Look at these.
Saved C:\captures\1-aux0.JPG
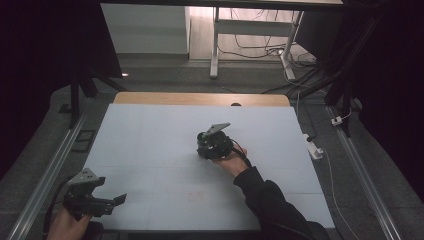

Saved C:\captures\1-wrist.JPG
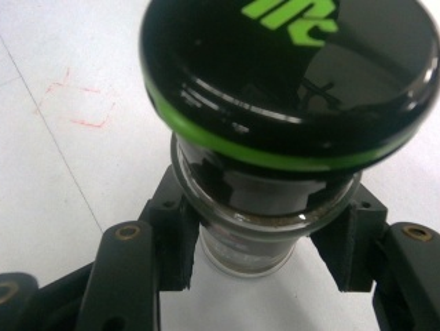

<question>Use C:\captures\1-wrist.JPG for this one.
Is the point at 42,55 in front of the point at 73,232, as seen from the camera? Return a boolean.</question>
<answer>False</answer>
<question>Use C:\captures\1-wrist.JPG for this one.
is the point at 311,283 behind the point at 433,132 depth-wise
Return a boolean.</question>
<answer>False</answer>
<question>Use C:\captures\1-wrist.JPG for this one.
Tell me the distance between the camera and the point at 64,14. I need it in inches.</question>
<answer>Approximately 8.1 inches.</answer>
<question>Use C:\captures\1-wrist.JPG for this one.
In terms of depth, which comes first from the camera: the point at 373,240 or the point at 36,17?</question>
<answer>The point at 373,240.</answer>
